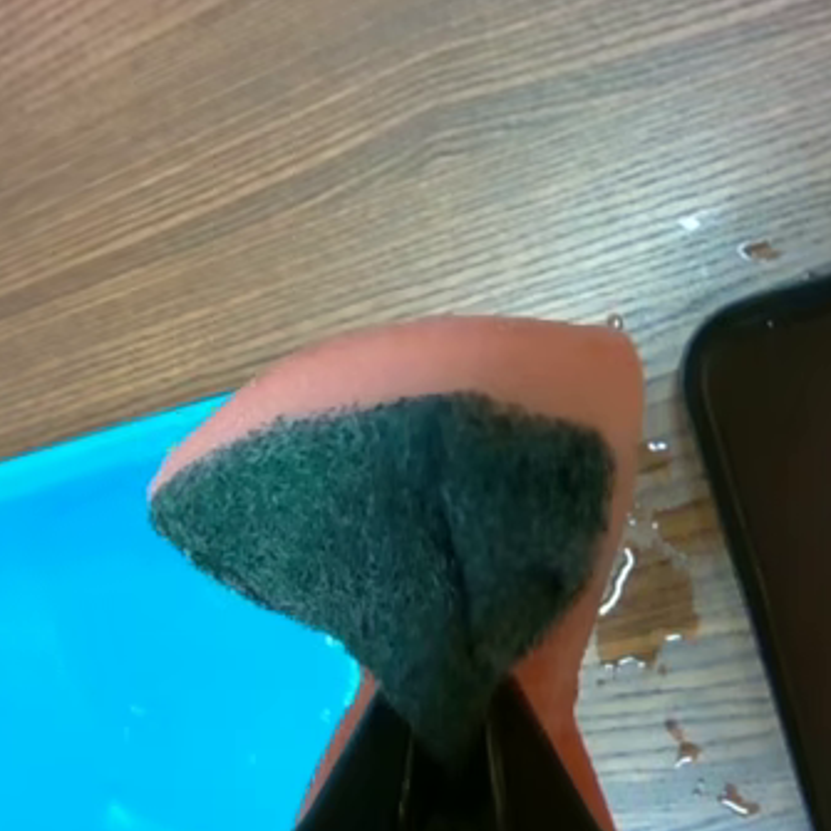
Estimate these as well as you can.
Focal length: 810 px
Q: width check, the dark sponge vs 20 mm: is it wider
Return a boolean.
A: true
